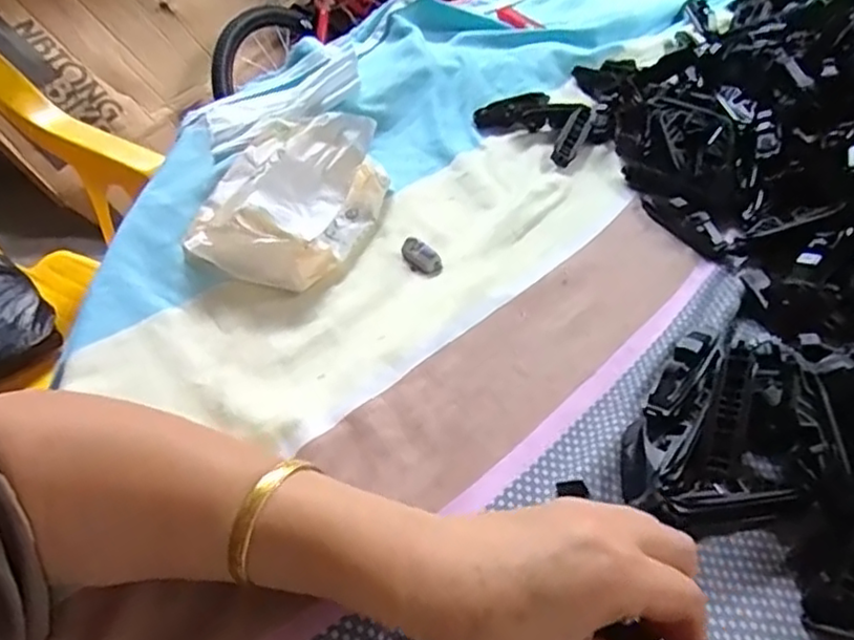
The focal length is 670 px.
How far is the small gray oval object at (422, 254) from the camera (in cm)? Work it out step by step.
Opposite edges: (402, 245), (441, 271)
Physical span ≈ 3.2 cm
Span in pixels = sqrt((441 - 402)^2 + (271 - 245)^2) = 47 px
Depth = focal length * physical span / span in pixels = 670 * 3.2 / 47 = 45.6 cm
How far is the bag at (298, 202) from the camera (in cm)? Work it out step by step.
Opposite edges: (361, 115), (241, 279)
Physical span ≈ 14.2 cm
Span in pixels = sqrt((361 - 241)^2 + (279 - 115)^2) = 203 px
Depth = focal length * physical span / span in pixels = 670 * 14.2 / 203 = 46.9 cm
